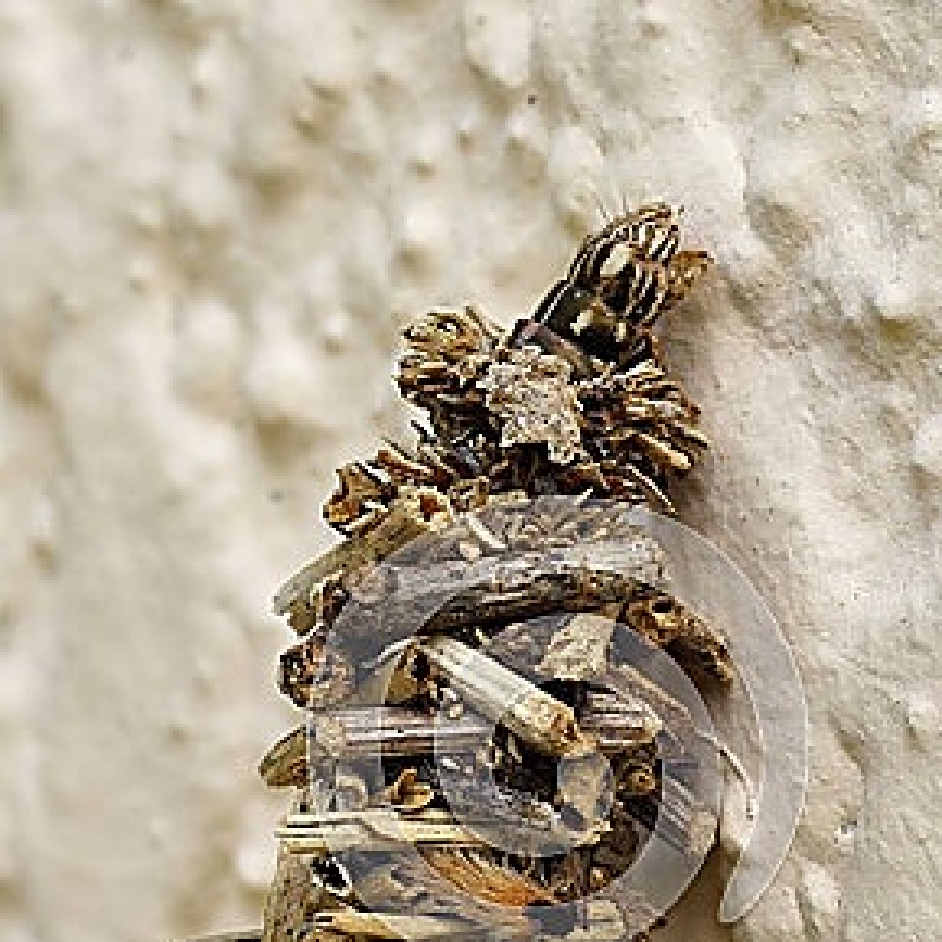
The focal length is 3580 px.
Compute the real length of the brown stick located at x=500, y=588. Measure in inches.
0.5
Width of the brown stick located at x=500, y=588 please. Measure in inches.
0.1
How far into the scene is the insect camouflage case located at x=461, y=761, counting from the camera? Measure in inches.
5.0
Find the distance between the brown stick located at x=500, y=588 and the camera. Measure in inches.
5.0
